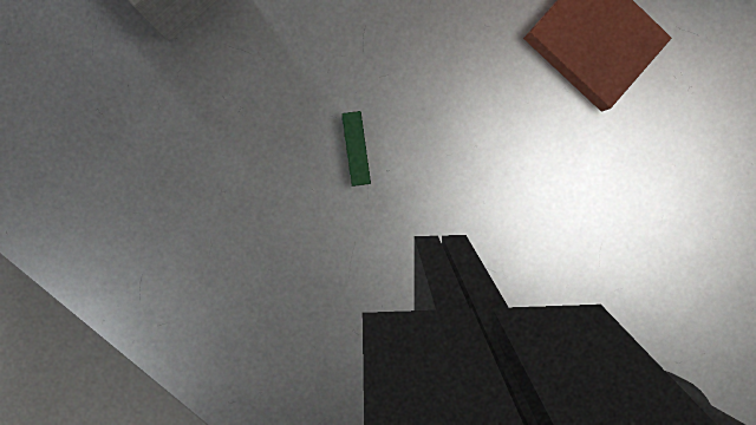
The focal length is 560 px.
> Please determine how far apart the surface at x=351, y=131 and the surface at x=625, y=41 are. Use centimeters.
22 centimeters
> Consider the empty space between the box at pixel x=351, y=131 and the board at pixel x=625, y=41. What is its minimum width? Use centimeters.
14 centimeters
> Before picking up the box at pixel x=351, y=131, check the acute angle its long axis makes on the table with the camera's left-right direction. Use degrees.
82 deg
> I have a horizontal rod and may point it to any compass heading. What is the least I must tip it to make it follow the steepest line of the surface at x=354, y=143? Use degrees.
0 deg
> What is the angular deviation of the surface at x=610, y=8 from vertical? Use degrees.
90 deg
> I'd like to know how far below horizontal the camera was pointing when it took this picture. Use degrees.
85 deg
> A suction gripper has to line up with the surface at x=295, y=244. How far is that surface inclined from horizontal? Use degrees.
0 deg
